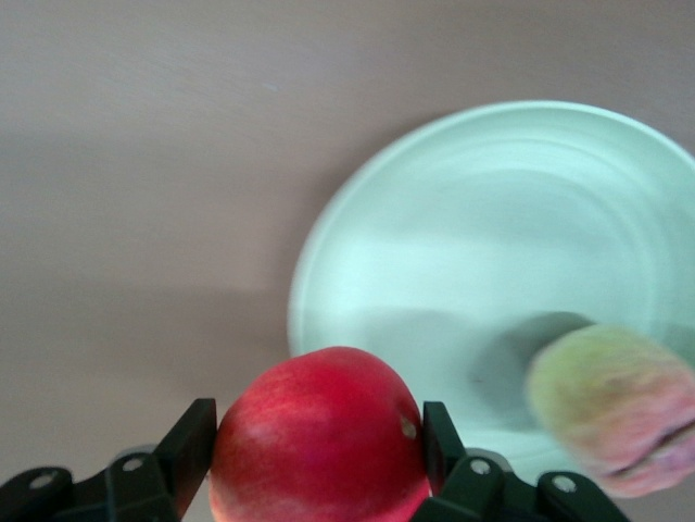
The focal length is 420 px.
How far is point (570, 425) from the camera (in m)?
0.199
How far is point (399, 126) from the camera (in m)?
0.215
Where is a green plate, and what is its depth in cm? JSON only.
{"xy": [505, 216], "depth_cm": 22.2}
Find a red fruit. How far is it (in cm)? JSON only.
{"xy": [319, 443], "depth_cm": 12.3}
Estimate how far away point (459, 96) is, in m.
0.210
